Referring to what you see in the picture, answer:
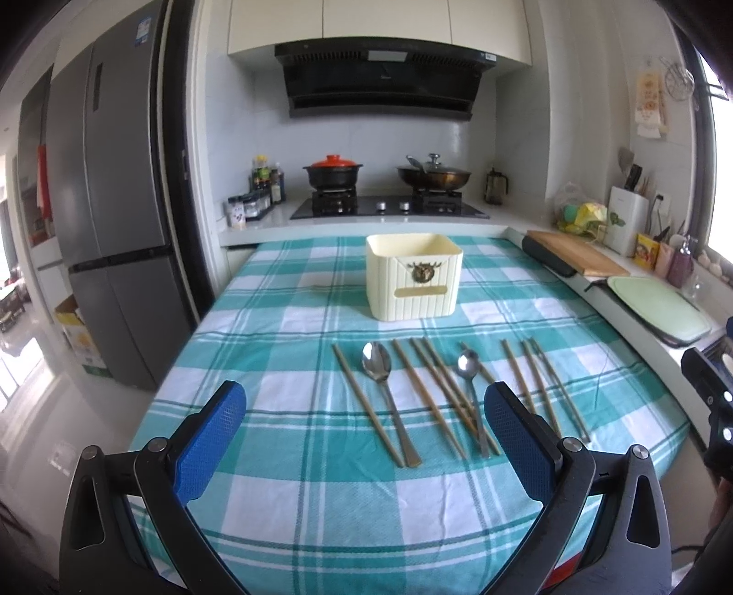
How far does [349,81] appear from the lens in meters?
0.966

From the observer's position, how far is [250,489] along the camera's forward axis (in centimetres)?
23.4

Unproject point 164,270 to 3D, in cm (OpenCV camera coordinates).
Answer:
(-74.6, -12.1, 86.3)

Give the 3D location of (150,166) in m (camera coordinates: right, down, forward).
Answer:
(-0.724, -0.462, 0.670)

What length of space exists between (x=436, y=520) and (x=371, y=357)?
0.243 meters

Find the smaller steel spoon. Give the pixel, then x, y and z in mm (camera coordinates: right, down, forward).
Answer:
(472, 389), at (150, 120, 359)

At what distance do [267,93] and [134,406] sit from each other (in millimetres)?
1817

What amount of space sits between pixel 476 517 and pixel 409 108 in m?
1.451

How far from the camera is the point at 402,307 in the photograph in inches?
19.67

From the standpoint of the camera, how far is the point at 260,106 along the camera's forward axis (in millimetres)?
1114

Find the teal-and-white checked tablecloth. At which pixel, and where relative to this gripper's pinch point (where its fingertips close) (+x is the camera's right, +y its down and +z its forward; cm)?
(284, 458), offset (-8.9, 14.0, 14.4)

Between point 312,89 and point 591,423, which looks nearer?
point 591,423

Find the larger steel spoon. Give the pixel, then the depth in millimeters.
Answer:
[385,389], 369 millimeters

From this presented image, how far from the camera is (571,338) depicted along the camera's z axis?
0.440 metres

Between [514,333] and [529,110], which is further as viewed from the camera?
[529,110]

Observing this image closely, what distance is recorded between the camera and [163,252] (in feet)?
2.729

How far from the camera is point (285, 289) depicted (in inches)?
24.67

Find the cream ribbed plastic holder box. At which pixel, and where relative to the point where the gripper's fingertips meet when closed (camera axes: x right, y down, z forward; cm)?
[412,284], offset (8.3, -6.7, 34.7)

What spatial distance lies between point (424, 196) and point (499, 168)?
0.578 metres

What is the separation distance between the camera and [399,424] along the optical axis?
0.320 m
